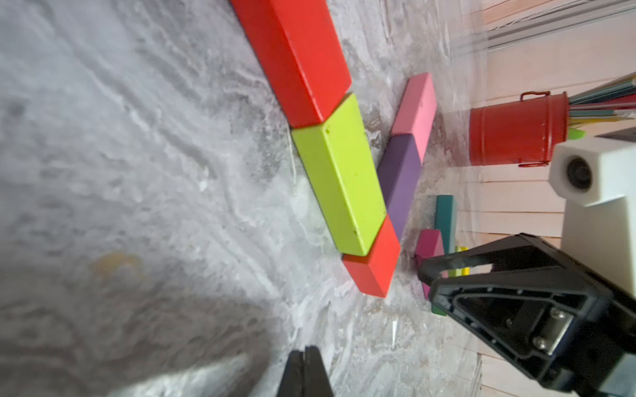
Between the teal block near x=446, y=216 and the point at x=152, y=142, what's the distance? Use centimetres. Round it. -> Estimated: 27 cm.
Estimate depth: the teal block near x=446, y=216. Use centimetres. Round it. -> It's 28 cm away.
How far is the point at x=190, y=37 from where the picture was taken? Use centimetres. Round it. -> About 7 cm from the camera.
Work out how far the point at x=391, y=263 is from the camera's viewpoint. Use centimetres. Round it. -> Somewhere near 15 cm.
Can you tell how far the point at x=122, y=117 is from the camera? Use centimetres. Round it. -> 6 cm, roughly.
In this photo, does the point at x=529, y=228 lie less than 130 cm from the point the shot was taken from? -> yes
